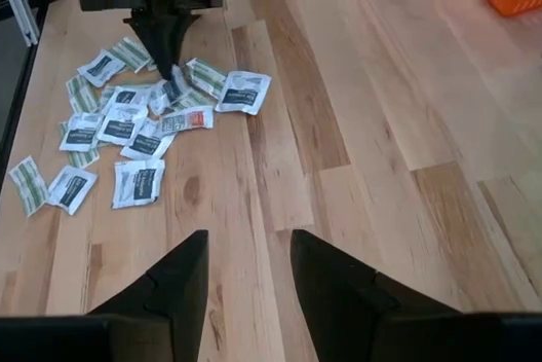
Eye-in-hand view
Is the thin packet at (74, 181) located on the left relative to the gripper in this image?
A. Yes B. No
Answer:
A. Yes
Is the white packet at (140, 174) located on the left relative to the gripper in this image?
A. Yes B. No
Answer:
A. Yes
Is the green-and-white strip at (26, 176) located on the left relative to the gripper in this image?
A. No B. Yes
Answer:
B. Yes
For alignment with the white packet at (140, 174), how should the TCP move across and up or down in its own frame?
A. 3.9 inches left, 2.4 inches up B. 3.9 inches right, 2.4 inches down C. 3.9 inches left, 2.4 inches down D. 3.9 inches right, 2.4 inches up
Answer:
C. 3.9 inches left, 2.4 inches down
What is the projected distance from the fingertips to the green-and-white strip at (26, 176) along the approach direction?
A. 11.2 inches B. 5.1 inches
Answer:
A. 11.2 inches
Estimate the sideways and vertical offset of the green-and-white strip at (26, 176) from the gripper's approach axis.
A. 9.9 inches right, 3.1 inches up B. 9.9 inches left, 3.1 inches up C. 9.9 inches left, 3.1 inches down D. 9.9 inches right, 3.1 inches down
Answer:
C. 9.9 inches left, 3.1 inches down
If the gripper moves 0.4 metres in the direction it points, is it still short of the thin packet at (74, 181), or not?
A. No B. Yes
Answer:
A. No
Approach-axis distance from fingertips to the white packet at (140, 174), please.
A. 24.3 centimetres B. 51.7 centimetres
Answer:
A. 24.3 centimetres
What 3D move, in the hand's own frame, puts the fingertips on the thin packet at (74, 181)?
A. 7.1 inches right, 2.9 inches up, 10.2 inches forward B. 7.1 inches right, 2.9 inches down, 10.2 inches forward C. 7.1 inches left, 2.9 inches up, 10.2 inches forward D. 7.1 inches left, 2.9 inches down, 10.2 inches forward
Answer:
D. 7.1 inches left, 2.9 inches down, 10.2 inches forward
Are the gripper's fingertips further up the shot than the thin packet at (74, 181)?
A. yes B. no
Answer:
B. no
